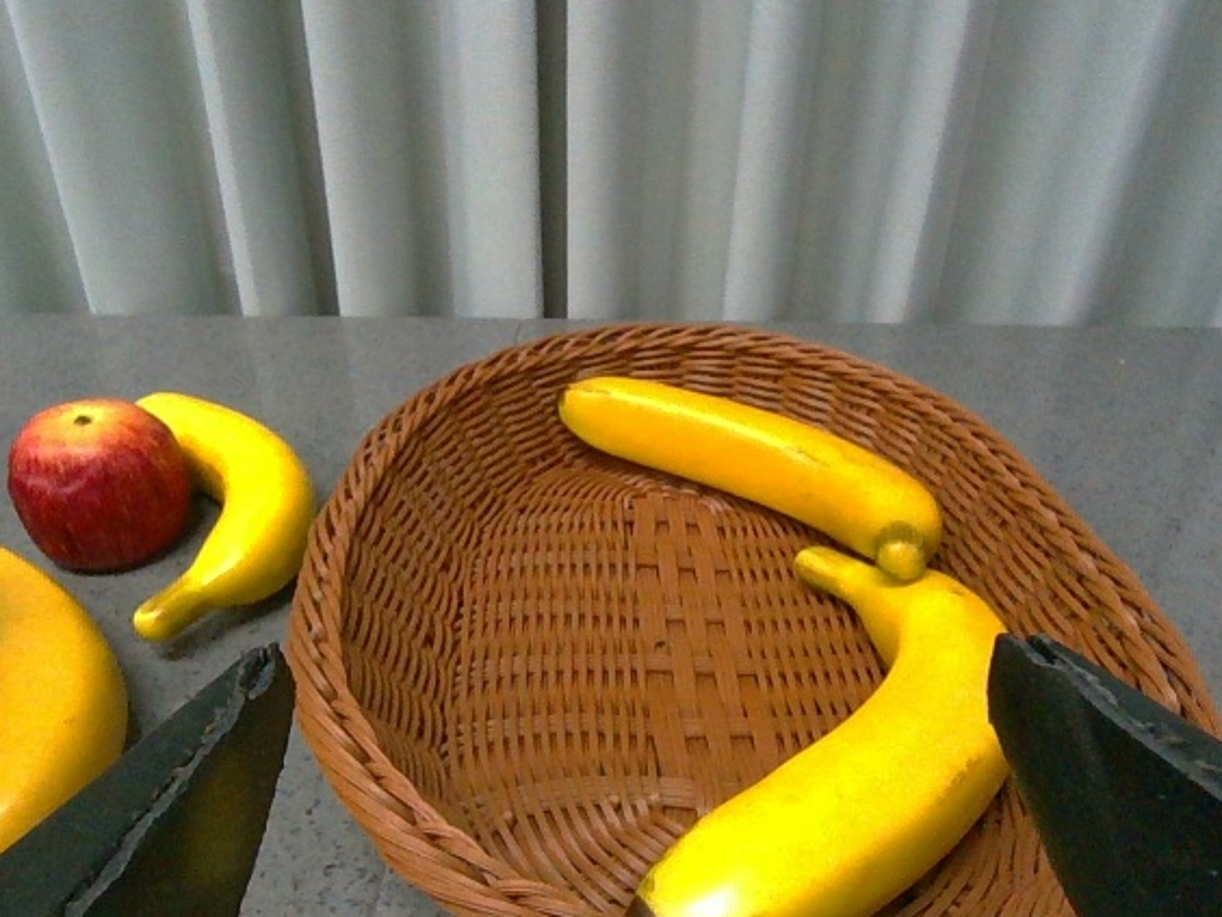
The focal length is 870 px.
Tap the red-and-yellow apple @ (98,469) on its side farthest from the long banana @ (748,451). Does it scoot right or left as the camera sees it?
Right
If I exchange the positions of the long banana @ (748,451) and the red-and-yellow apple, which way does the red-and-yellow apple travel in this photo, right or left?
Right
